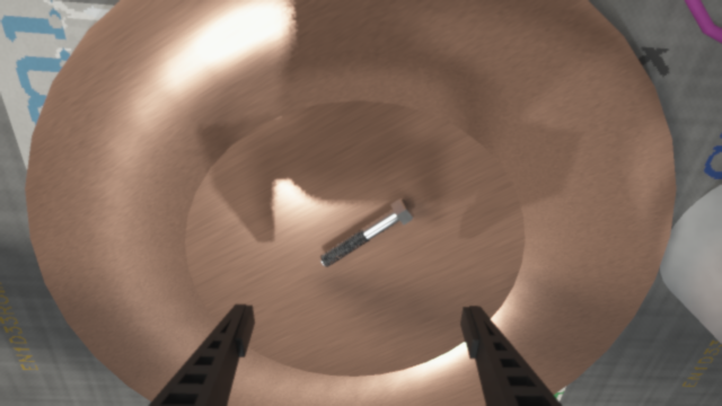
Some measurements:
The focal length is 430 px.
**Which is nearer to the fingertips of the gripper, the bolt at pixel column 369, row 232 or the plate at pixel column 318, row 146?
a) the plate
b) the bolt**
b

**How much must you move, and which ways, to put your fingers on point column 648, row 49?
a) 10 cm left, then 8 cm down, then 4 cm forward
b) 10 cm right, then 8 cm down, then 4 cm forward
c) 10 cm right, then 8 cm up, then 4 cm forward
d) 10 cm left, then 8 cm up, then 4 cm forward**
c

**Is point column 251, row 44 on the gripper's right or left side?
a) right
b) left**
b

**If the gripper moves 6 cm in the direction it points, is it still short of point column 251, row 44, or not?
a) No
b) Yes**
a

